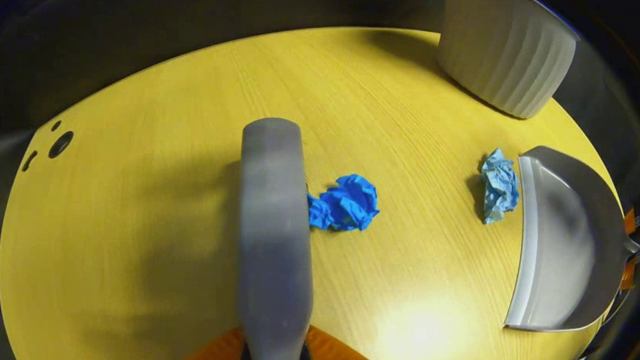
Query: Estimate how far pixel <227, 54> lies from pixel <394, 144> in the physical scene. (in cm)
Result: 28.1
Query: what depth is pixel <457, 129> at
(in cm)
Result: 23.6
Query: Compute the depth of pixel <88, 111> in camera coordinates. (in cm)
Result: 25.3
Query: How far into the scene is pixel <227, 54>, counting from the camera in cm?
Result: 30.8
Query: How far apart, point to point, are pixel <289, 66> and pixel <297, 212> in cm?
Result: 25.0
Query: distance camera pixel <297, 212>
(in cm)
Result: 11.7
